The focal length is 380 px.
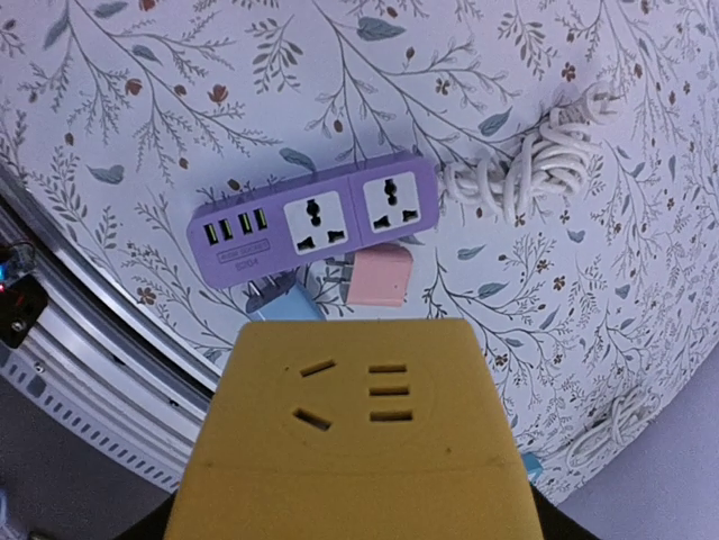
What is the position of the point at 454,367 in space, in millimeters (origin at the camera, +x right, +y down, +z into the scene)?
(19, 20, 73)

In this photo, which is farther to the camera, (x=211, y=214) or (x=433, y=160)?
(x=433, y=160)

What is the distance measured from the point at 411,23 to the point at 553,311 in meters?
0.297

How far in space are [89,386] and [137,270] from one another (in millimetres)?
127

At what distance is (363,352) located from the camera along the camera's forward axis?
7.7 cm

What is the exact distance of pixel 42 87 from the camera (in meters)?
0.176

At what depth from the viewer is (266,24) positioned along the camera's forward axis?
20.3 centimetres

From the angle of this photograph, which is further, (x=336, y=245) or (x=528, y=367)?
(x=528, y=367)

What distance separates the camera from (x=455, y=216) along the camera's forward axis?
28.6 cm

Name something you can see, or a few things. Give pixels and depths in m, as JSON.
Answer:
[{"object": "pink adapter", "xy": [380, 278], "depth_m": 0.258}, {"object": "purple power strip", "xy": [320, 216], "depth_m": 0.229}, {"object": "blue adapter", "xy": [288, 305], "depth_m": 0.249}]

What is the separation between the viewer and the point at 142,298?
0.249 m

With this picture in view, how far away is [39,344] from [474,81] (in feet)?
1.318

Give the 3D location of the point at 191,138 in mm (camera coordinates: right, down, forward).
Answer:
(-105, -79, 220)

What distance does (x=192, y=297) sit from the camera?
25.9cm

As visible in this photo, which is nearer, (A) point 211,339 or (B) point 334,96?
(B) point 334,96

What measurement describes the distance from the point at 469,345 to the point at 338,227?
16.4cm

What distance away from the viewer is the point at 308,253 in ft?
0.774

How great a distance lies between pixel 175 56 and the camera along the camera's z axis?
197 mm
